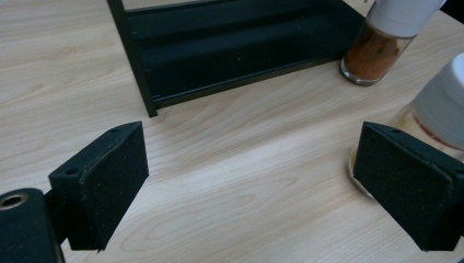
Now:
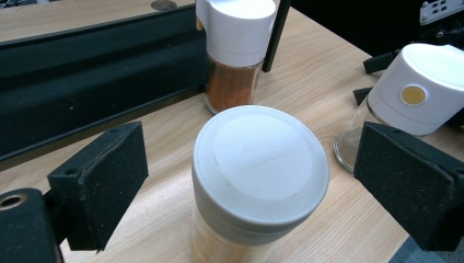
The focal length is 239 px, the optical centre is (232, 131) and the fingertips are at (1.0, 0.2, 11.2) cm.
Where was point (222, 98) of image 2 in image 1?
[363, 64]
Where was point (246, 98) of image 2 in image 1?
[385, 67]
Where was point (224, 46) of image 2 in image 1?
[392, 15]
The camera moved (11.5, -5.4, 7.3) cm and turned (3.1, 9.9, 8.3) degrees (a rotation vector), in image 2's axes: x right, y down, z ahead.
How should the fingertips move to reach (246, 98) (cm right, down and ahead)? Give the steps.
Same point in image 1: (385, 67)
Lens distortion: small
Without the rotation = (385, 67) rotated by (-3.1, -9.9, -8.3) degrees = (322, 69)
Disparity in x = 322 - 246 = 76 px
Pixels from centre = 322 - 232 = 90 px
Depth = (focal length * move right - pixels from centre * move ahead) / disparity = (239 * 11.5 - 90 * 7.3) / 76 = (2748.5 - 657) / 76 = 2091.5 / 76 = 27.5 cm
Right of the camera = (x - centre x) * depth / focal length = (246 - 232) * 27.5 / 239 = 1.6 cm
Down from the camera = (y - centre y) * depth / focal length = (98 - 131) * 27.5 / 239 = -3.8 cm
Offset = (right, down, depth) - fingertips = (1.6, -3.8, 27.5) - (1.0, 0.2, 11.2) = (0.6, -4.0, 16.3) cm
Between the fingers? no
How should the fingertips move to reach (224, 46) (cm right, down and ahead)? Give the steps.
Same point in image 1: (392, 15)
Lens distortion: small
Without the rotation = (392, 15) rotated by (-3.1, -9.9, -8.3) degrees = (320, 23)
Disparity in x = 320 - 224 = 96 px
Pixels from centre = 320 - 232 = 88 px
Depth = (focal length * move right - pixels from centre * move ahead) / disparity = (239 * 11.5 - 88 * 7.3) / 96 = (2748.5 - 642.4) / 96 = 2106.1 / 96 = 21.9 cm
Right of the camera = (x - centre x) * depth / focal length = (224 - 232) * 21.9 / 239 = -0.7 cm
Down from the camera = (y - centre y) * depth / focal length = (46 - 131) * 21.9 / 239 = -7.8 cm
Offset = (right, down, depth) - fingertips = (-0.7, -7.8, 21.9) - (1.0, 0.2, 11.2) = (-1.7, -8.0, 10.7) cm
Between the fingers? no
